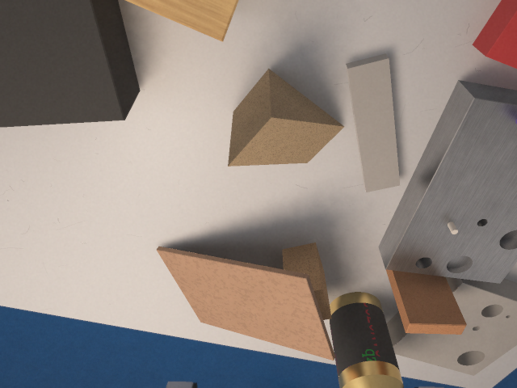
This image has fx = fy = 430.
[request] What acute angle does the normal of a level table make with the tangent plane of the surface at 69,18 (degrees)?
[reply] Approx. 90 deg.
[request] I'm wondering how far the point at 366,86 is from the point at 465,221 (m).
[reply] Approx. 0.155 m.
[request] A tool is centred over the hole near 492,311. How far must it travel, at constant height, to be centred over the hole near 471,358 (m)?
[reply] Approx. 0.089 m.
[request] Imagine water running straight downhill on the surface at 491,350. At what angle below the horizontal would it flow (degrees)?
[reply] Approx. 0 deg.
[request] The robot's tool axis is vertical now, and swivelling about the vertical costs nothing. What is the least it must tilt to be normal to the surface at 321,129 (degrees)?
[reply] Approx. 44 deg.
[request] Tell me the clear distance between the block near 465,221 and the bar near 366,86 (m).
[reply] Approx. 0.012 m.
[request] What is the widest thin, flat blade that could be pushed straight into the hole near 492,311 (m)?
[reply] Approx. 0.022 m.
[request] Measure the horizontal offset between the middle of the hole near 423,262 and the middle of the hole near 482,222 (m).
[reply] Approx. 0.065 m.
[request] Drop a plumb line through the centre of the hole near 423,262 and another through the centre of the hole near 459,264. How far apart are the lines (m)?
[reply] Approx. 0.035 m.
